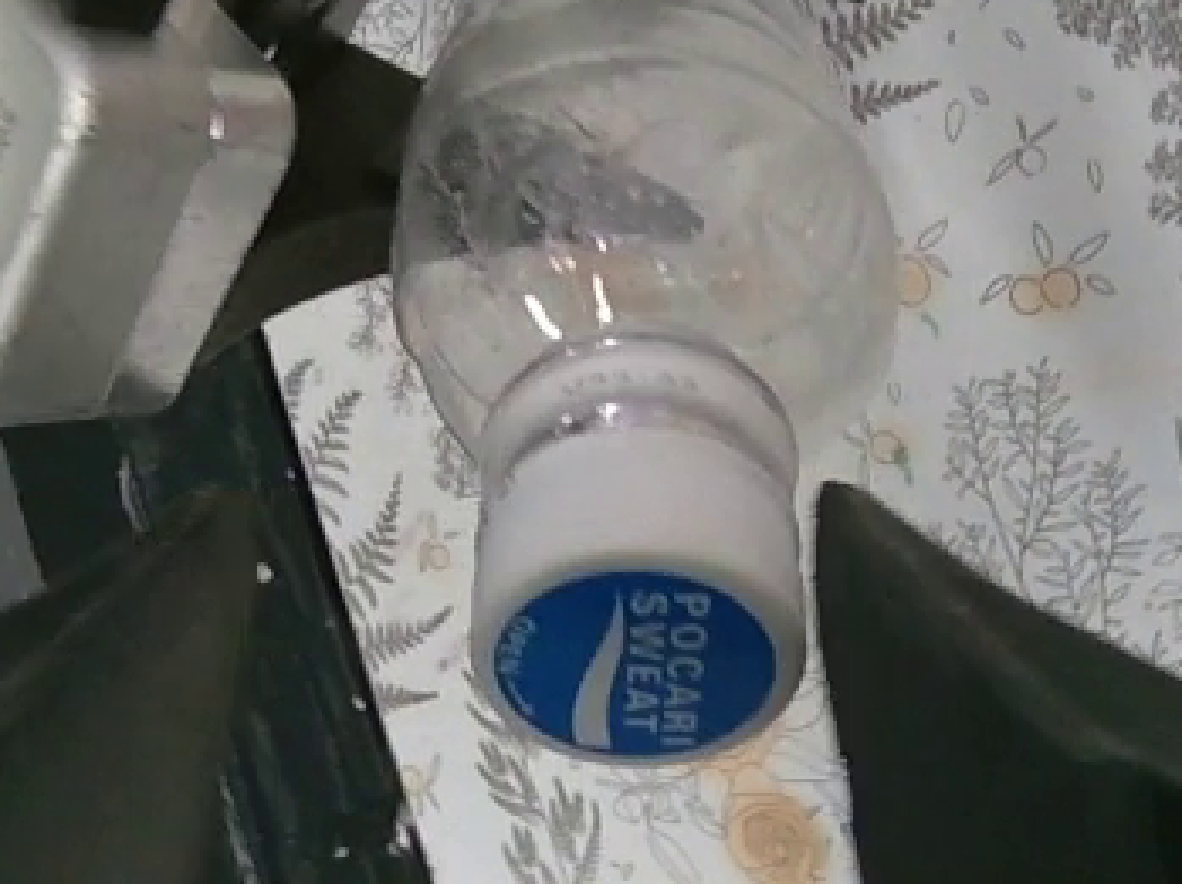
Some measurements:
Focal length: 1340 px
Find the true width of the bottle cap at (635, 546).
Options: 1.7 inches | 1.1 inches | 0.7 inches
1.1 inches
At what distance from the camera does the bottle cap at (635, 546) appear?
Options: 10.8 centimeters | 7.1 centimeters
10.8 centimeters
